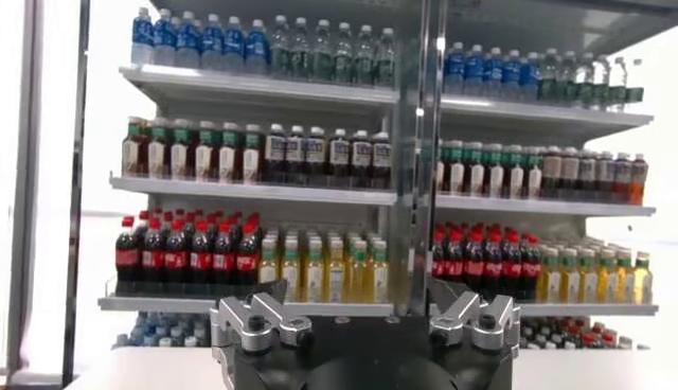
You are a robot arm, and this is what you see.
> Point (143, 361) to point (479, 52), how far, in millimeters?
1380 mm or so.
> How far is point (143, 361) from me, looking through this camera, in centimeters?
Depth: 54.7 cm.
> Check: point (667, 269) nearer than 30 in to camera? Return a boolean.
False
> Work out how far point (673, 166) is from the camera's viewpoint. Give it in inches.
I'd say 73.3 in.
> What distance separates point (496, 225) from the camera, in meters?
Depth: 1.456 m.
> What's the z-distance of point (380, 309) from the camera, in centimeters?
It's 110.0 cm away.
